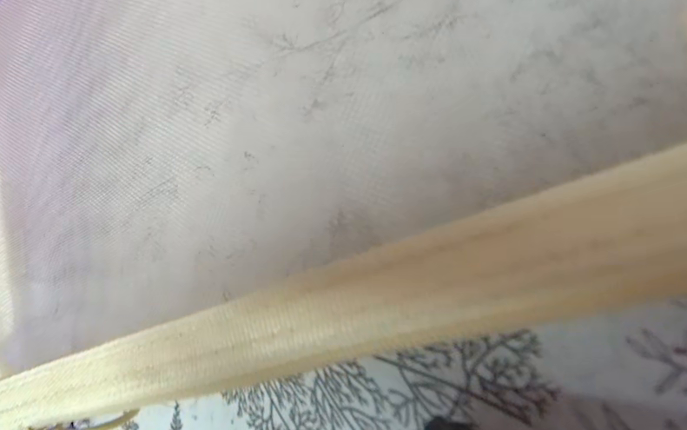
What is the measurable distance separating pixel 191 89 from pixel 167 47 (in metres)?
0.016

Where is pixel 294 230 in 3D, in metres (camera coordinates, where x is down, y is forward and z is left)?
(0.003, 0.132, 0.012)

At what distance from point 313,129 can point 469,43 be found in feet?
0.117

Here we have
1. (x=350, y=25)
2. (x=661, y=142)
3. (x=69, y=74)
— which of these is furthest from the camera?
(x=69, y=74)

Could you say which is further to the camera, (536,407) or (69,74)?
(69,74)

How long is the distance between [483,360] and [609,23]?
53 millimetres

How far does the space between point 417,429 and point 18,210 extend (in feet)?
0.515

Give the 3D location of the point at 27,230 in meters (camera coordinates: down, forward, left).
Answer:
(0.006, 0.194, 0.114)

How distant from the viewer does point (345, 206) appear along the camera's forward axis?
0.409 ft

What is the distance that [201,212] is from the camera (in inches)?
5.88

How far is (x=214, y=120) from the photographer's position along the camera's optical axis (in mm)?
146

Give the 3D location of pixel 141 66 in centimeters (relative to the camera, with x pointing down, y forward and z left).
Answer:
(-4.1, 16.4, 6.0)

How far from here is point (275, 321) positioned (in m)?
0.116

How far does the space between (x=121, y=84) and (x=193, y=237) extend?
0.179 ft

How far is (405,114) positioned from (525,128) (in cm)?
2.1

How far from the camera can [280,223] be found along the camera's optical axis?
0.135 metres

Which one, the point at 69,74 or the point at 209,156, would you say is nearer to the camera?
the point at 209,156

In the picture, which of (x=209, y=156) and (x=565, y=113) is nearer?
(x=565, y=113)

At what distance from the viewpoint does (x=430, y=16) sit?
112mm

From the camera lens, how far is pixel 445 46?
0.363ft

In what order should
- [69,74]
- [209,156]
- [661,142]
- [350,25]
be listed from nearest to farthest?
[661,142]
[350,25]
[209,156]
[69,74]

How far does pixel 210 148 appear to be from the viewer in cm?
14.7

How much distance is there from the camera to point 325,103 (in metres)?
0.126
